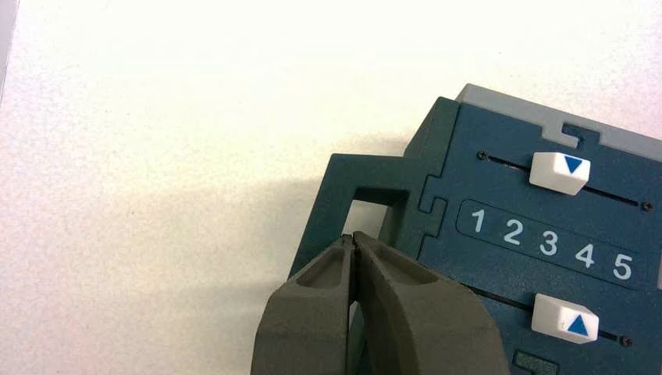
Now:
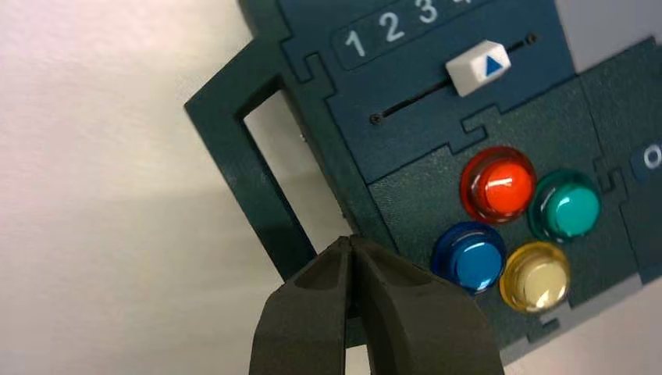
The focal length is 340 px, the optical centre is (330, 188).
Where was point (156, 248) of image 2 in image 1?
out of view
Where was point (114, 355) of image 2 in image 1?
out of view
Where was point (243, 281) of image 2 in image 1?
out of view
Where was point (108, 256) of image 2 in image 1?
out of view
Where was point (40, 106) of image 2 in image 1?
[247, 291]
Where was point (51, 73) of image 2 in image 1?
[262, 262]
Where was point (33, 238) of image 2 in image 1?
out of view
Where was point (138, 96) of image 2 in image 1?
hidden
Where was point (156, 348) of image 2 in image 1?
out of view
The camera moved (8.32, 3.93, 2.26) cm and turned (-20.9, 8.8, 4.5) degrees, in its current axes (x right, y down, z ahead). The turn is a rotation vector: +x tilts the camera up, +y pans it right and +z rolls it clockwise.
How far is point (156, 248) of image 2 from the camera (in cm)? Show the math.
In image 1: out of view, so can't triangulate
Depth ≈ 21.8 cm
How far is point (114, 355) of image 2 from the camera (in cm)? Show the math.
In image 1: out of view, so can't triangulate
Depth ≈ 22.7 cm
